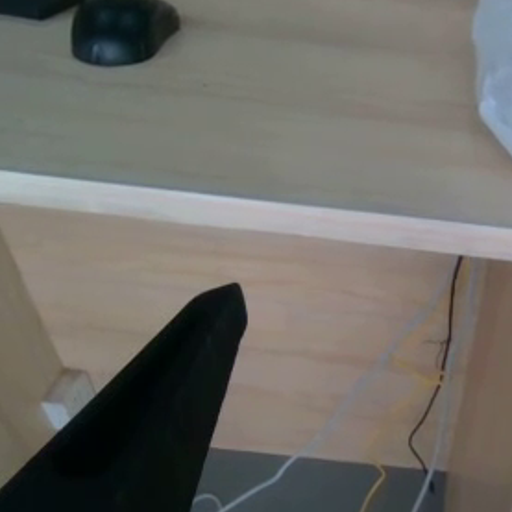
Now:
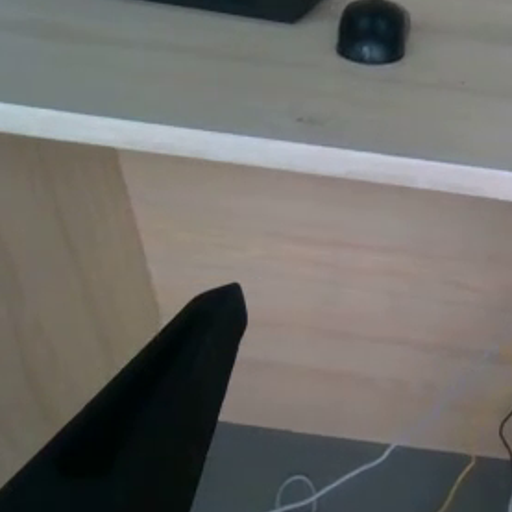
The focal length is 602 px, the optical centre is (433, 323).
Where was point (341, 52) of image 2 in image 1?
[73, 52]
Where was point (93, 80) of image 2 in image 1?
out of view
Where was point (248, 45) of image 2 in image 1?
out of view
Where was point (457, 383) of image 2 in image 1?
[363, 394]
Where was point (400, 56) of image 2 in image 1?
[148, 56]
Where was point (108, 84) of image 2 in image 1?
out of view
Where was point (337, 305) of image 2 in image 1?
hidden
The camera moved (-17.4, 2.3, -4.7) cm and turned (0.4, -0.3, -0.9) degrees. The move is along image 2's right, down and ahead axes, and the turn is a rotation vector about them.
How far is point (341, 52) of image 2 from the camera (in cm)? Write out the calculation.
In image 1: (73, 52)
Lens distortion: small
Corrected for the turn = (73, 52) rotated by (-0.4, 0.3, 0.9) degrees = (83, 52)
Disparity in x = 83 − 341 = -258 px
Pixels from centre = 83 − 433 = -350 px
Depth = (focal length × move right − pixels from centre × move ahead) / disparity = (602 × (-17.4) − (-350) × (-4.7)) / (-258) = (-10474.8 − 1645) / (-258) = -12119.8 / (-258) = 47.0 cm
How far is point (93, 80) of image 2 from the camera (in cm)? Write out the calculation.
In image 1: out of view, so can't triangulate
Depth by eye ≈ 40.2 cm
